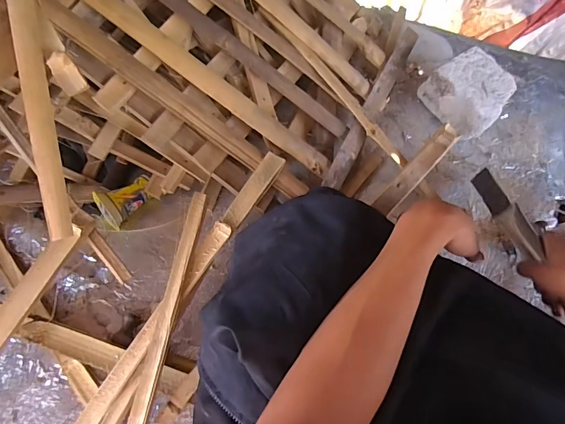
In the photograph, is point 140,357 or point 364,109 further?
point 364,109

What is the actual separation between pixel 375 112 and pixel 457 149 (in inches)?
6.52

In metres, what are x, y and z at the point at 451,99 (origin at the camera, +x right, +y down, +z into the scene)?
(0.290, -0.193, 0.667)

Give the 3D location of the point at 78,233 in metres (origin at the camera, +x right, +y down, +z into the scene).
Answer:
(-0.271, 0.028, 0.519)

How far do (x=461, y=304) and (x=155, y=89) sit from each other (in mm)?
480

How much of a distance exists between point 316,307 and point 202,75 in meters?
0.385

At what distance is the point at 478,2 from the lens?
123.8 cm

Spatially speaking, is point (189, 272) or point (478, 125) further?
point (478, 125)

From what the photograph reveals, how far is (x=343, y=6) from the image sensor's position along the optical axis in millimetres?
726

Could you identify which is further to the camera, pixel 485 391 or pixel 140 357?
pixel 140 357

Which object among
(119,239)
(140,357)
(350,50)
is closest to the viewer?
(140,357)

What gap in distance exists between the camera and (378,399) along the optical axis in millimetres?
352

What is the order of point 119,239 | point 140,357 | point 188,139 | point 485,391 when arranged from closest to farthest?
point 485,391 → point 140,357 → point 188,139 → point 119,239

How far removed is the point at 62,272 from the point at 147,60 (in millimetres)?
350

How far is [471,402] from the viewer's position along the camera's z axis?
367 mm

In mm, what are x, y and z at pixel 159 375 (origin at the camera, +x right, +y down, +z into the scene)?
(-158, 210, 512)

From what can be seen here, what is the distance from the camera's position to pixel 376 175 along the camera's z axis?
0.686 metres

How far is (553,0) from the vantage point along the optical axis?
1072mm

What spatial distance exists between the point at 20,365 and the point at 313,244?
1.496ft

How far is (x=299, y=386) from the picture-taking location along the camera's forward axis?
1.087 ft

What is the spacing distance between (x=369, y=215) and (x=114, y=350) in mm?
394

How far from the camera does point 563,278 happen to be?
444mm

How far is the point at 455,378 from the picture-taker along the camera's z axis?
1.238ft
